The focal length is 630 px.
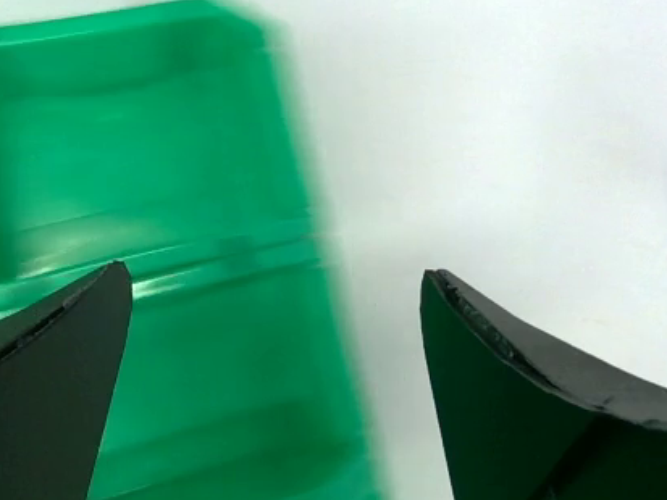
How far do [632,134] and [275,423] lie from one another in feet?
1.014

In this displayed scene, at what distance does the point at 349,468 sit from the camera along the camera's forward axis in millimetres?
314

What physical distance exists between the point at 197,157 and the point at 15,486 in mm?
281

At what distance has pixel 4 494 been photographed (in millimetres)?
89

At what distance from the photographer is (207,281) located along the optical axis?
349 millimetres

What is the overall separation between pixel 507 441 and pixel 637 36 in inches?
17.36

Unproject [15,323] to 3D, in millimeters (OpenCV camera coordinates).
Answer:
(-53, 12, 102)

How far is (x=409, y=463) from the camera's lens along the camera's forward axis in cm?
38.6

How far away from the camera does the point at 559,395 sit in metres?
0.079

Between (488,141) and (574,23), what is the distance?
111 millimetres

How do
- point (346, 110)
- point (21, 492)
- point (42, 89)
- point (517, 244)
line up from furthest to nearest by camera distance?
point (517, 244) > point (346, 110) > point (42, 89) > point (21, 492)

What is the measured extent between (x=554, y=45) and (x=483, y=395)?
15.13 inches

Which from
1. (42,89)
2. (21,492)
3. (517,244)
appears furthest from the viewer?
(517,244)

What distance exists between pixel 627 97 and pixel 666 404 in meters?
0.422

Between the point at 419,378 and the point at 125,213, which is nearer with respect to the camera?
the point at 125,213

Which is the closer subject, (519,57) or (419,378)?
(419,378)

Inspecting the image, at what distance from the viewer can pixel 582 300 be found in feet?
1.392

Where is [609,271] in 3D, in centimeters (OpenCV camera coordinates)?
(18.3, 1.4, 43.1)

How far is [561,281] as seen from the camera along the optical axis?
421 millimetres

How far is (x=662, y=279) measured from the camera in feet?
1.452

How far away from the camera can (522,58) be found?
42.2 centimetres

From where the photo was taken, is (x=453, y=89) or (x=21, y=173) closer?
(x=21, y=173)

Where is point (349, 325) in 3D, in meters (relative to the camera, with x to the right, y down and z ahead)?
(0.009, 0.044, 0.382)
